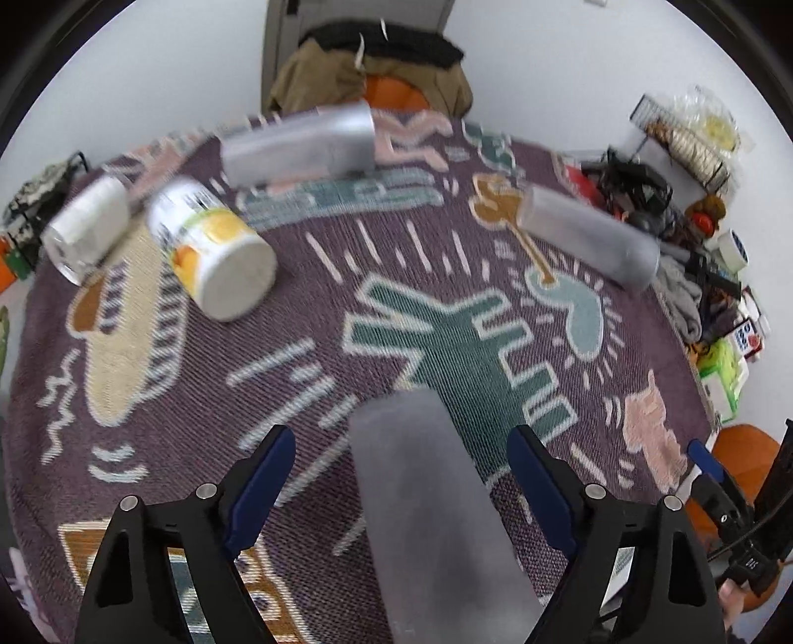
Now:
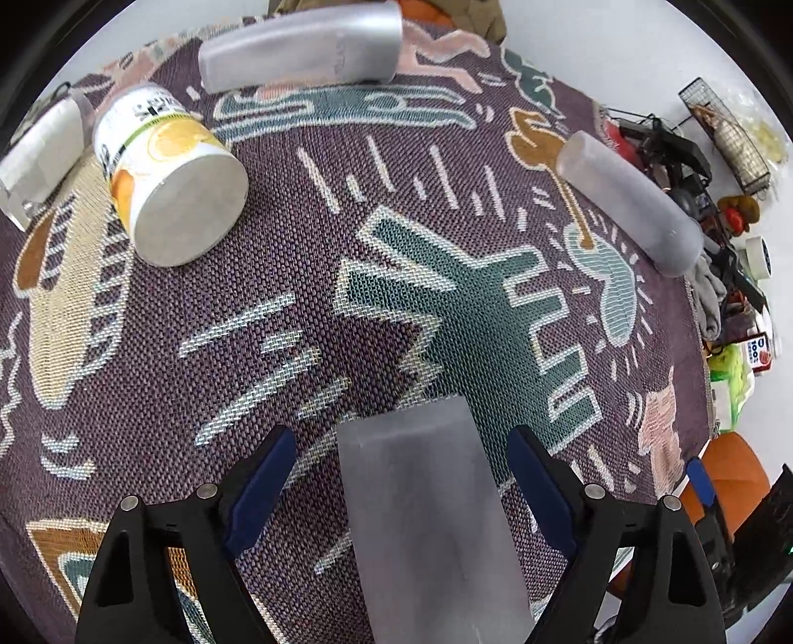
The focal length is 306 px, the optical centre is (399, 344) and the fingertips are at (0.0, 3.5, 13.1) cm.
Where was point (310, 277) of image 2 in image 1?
[323, 327]
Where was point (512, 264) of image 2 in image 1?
[478, 306]
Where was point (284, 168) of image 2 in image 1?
[298, 250]
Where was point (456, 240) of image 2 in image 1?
[431, 293]
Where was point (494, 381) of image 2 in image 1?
[471, 395]
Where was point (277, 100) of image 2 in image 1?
[287, 195]
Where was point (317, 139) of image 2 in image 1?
[321, 227]
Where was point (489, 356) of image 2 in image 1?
[465, 377]
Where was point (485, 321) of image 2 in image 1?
[459, 351]
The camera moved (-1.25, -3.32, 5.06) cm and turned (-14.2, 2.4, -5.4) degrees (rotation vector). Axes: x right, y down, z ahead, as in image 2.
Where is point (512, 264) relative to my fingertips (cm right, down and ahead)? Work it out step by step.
Match in image 1: (478, 306)
Lens distortion: too large to triangulate
Depth by eye ≈ 18.7 cm
Right of the camera ≈ 7.5 cm
Down from the camera ≈ -5.3 cm
Offset = (right, down, depth) - fingertips = (7.5, -5.3, 18.7) - (0.0, 3.5, 13.1) = (7.5, -8.8, 5.6) cm
Between the fingers? no
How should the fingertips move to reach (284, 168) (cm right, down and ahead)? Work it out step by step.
Match in image 1: (298, 250)
Lens distortion: too large to triangulate
Depth by eye ≈ 15.4 cm
Right of the camera ≈ -7.0 cm
Down from the camera ≈ -10.7 cm
Offset = (right, down, depth) - fingertips = (-7.0, -10.7, 15.4) - (0.0, 3.5, 13.1) = (-7.0, -14.2, 2.3) cm
Between the fingers? no
